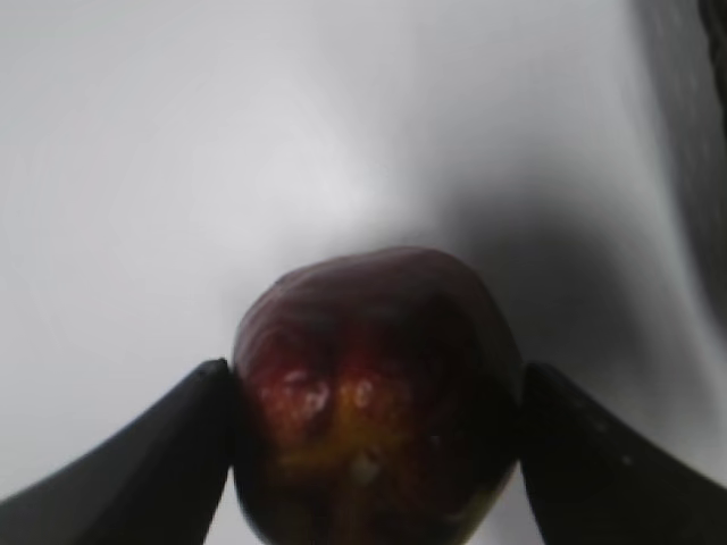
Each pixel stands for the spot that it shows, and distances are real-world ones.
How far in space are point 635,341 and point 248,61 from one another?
0.443 ft

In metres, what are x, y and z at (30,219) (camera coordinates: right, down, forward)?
(-0.101, -0.010, 0.171)

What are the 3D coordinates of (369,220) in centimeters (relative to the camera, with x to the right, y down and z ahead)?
(0.2, -1.0, 16.1)

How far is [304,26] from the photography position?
153mm

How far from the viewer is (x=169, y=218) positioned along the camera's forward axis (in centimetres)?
16.7

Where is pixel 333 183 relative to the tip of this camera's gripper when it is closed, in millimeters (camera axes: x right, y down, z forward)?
(-11, -52, 40)

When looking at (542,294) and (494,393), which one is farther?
(542,294)

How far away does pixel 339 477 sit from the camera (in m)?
0.095

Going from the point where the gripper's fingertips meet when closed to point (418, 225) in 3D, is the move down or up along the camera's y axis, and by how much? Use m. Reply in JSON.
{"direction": "up", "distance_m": 0.040}

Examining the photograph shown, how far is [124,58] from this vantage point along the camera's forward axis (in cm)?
15.9

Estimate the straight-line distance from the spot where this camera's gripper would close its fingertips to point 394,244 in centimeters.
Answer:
5.4

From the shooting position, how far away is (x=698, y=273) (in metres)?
0.156

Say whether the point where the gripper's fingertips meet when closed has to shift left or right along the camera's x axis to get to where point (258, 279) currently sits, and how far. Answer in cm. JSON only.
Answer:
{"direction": "left", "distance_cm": 3.4}

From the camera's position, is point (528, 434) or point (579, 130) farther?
point (579, 130)

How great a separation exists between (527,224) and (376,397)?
0.085 m

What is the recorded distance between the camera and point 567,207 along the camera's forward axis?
0.156 metres

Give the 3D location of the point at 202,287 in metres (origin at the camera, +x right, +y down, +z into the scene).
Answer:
(-0.049, 0.010, 0.170)

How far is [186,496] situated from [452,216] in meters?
0.100

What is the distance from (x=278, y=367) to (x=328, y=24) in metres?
0.098

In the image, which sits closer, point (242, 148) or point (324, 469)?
point (324, 469)

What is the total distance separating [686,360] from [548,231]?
55 millimetres

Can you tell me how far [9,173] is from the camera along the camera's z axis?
0.169 metres

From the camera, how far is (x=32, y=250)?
0.567ft

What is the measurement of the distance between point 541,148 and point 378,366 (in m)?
0.089

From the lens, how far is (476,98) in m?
0.153
